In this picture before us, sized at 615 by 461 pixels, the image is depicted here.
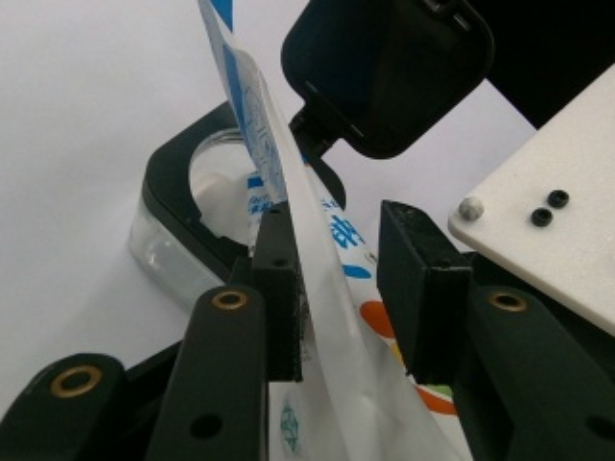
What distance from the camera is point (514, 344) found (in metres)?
0.063

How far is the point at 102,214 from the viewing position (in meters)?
0.222

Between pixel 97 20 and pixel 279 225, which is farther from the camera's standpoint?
pixel 97 20

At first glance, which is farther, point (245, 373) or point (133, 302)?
point (133, 302)

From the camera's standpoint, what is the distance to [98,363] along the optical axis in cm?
6.1

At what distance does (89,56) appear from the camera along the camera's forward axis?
0.255 meters

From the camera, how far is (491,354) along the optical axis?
0.063m

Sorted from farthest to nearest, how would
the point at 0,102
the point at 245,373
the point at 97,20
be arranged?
the point at 97,20, the point at 0,102, the point at 245,373

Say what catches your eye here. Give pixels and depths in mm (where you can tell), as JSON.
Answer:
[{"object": "clear container", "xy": [181, 225]}, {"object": "opened black lid", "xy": [387, 73], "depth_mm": 174}]

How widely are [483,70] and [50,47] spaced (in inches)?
9.56

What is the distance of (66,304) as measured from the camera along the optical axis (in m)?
0.198

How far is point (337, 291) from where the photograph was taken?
0.090 metres

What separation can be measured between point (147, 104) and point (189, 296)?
0.130 metres

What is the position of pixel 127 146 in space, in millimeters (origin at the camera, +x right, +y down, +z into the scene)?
(-106, -49, 244)

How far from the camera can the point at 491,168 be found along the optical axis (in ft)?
1.326

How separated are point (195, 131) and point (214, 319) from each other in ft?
0.402

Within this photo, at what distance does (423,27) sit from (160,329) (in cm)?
18.4

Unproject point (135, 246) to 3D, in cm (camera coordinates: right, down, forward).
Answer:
(-8.5, 0.8, 20.4)
